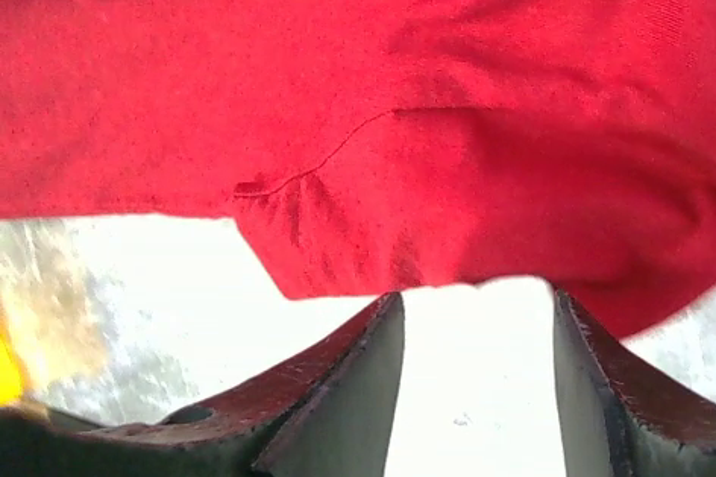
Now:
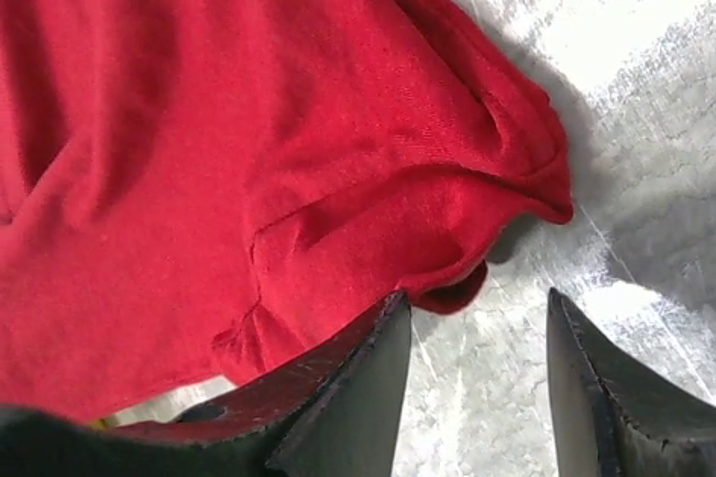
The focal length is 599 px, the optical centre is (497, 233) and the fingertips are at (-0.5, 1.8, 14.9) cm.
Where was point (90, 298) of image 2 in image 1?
[60, 80]
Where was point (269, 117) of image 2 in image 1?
out of view
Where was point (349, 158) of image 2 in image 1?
[555, 84]
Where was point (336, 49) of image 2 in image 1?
out of view
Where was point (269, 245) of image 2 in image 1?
[409, 130]
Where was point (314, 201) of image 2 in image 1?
[484, 107]
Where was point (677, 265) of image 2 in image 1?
out of view
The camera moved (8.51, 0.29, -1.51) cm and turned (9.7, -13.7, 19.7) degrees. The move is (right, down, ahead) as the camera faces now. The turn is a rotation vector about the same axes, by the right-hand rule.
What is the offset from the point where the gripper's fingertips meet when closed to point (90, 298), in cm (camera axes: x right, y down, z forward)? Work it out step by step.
Same point in image 1: (60, 80)
Lens distortion: small
With the camera's turn undone = (60, 80) rotated by (-9.7, 13.7, -19.7) degrees = (245, 307)
Shift in x = 245 - 90 = 155 px
Pixels from centre = 245 - 497 = -252 px
Depth = (focal length * move right - pixels from centre * move ahead) / shift = (599 * 8.51 - (-252) * (-1.51)) / 155 = (5097.49 - 380.52) / 155 = 4716.97 / 155 = 30.4 cm
Right of the camera: about -21.0 cm
Down from the camera: about 3.3 cm
Offset = (right, down, depth) - fingertips = (-21.0, 3.3, 30.4) - (-0.5, 1.8, 14.9) = (-20.5, 1.5, 15.5) cm
Would closing now pinch that exact spot? no
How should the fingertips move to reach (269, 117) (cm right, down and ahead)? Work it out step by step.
Same point in image 1: out of view, so can't triangulate
Depth: about 18.1 cm
Right of the camera = (x - centre x) * depth / focal length = (269 - 497) * 18.1 / 599 = -6.9 cm
Down from the camera = (y - centre y) * depth / focal length = (117 - 233) * 18.1 / 599 = -3.5 cm
Offset = (right, down, depth) - fingertips = (-6.9, -3.5, 18.1) - (-0.5, 1.8, 14.9) = (-6.4, -5.3, 3.2) cm
Would closing now pinch that exact spot? no
